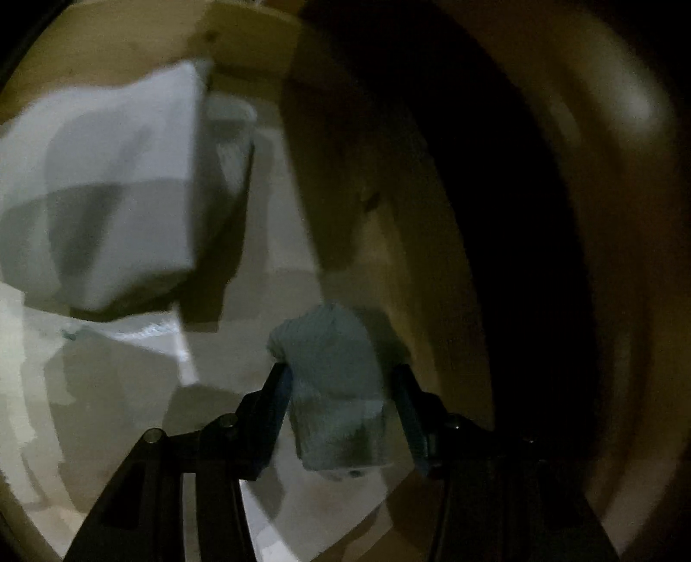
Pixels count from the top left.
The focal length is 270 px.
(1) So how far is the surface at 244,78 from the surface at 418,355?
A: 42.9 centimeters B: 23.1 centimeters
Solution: B: 23.1 centimeters
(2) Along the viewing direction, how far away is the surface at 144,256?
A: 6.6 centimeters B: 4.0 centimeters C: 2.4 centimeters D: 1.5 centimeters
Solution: A: 6.6 centimeters
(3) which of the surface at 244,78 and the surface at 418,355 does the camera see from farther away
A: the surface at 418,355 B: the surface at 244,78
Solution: A: the surface at 418,355
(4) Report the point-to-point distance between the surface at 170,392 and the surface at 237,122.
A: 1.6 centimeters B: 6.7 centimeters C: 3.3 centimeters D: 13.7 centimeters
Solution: D: 13.7 centimeters
